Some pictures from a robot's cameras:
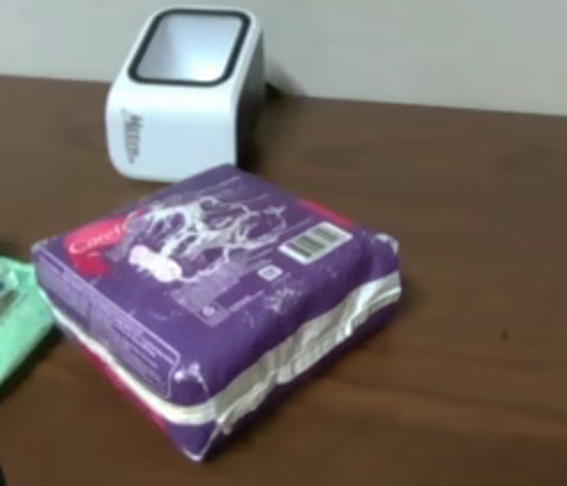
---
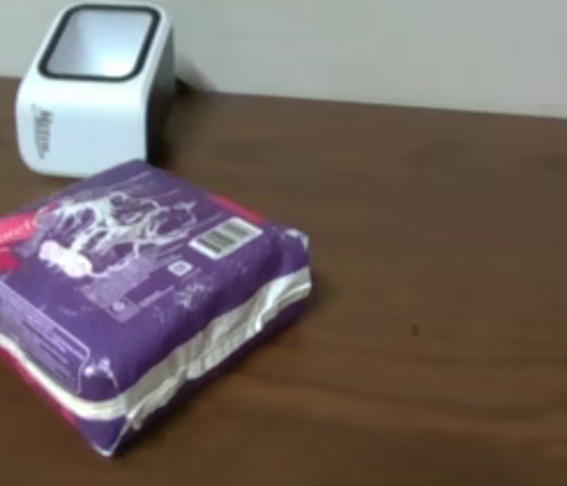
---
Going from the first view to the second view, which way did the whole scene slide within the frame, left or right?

Left.

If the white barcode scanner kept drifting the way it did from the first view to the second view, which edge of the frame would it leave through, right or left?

Left.

